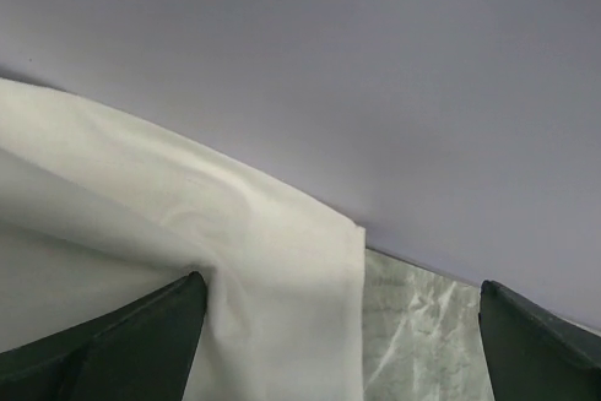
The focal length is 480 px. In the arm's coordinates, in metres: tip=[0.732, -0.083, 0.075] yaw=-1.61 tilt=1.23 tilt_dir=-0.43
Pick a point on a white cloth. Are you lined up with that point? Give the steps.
White cloth: pixel (95, 204)
Spot straight below the gripper: (261, 293)
Gap right in the image ~ -0.060 m
Gap up in the image ~ 0.023 m
Image right, in the arm's axes = (cos(yaw), sin(yaw)) = (cos(-1.61), sin(-1.61)) = (-0.039, -0.999)
Image up, in the arm's axes = (-sin(yaw), cos(yaw)) = (0.999, -0.039)
Move = gap right * image right + gap up * image up = -0.060 * (-0.039, -0.999) + 0.023 * (0.999, -0.039) = (0.025, 0.059) m
New position = tip + move = (0.732, -0.083) + (0.025, 0.059) = (0.757, -0.024) m
Length of the move = sqrt(0.025**2 + 0.059**2) = 0.064 m
Lined up (within 0.02 m)? 0.064 >= 0.02, so no
